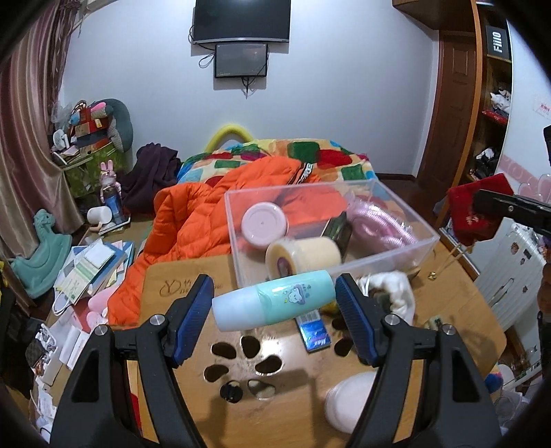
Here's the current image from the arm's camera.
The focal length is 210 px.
- depth of the spot at [263, 222]
Round it. Say it as you would aloud.
- Twenty-seven centimetres
- So how far away from us is the mint bottle at [275, 303] in this picture? Round it. Say it as you would aloud.
- Eleven centimetres
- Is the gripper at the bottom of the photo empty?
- No, it is holding a pale green tube-shaped object.
- How far is the spot at [263, 222] to the spot at [393, 293]? Round it. Say it as you would aloud.
- Eighteen centimetres
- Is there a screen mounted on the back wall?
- Yes, there is a dark screen mounted high on the back wall.
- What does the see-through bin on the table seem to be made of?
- Clear plastic
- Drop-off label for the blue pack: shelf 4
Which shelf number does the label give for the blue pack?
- Shelf 4
- Which of the worktop at [214, 348] and the spot at [393, 293] is at the greater distance from the camera?
- The worktop
